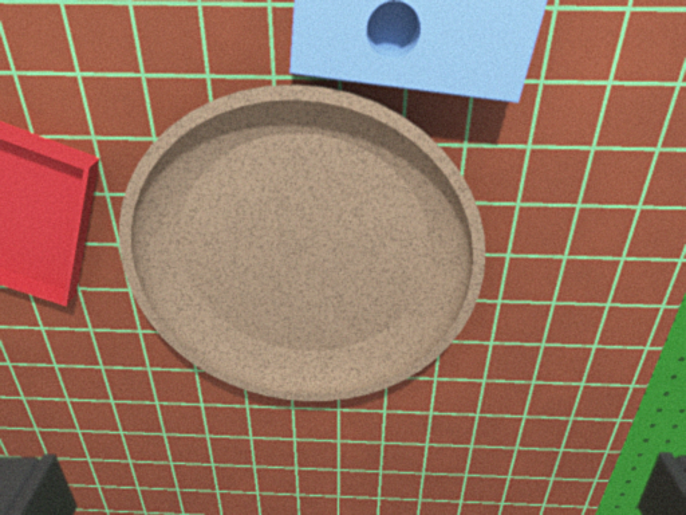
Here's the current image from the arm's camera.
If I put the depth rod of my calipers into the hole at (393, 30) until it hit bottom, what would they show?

0.6in

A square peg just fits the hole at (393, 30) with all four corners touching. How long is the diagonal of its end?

0.7in

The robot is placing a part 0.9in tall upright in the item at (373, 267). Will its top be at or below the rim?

no

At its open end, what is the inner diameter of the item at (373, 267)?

5.7in

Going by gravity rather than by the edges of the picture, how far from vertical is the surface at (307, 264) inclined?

90 deg

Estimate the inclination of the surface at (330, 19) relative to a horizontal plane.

0 deg

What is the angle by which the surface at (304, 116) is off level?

26 deg

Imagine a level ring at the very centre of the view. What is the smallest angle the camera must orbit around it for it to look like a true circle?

31 deg

